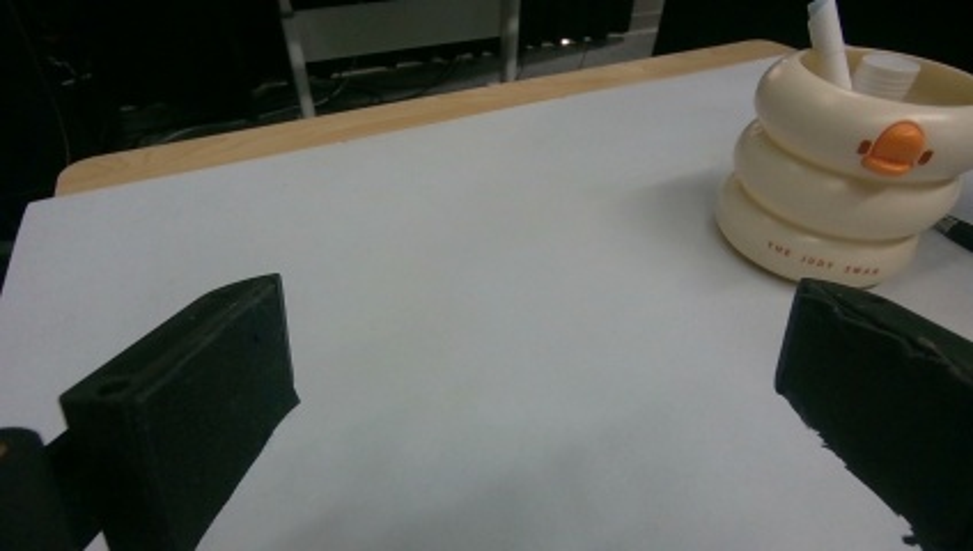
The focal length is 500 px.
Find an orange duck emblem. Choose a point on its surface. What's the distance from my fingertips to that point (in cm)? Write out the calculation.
Where the fingertips would meet: at (529, 309), depth ≈ 11.4 cm
Orange duck emblem: at (896, 145), depth ≈ 20.3 cm
Ahead = object depth - fingertip depth = 20.3 - 11.4 = 8.9 cm
Right of the fingertips ≈ 15.8 cm
Down from the fingertips ≈ -6.1 cm
Distance = √(ahead² + right² + down²) = √(8.9² + 15.8² + (-6.1)²) = 19.1 cm
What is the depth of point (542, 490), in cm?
18.1
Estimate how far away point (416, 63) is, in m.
2.07
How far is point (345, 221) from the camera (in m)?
0.30
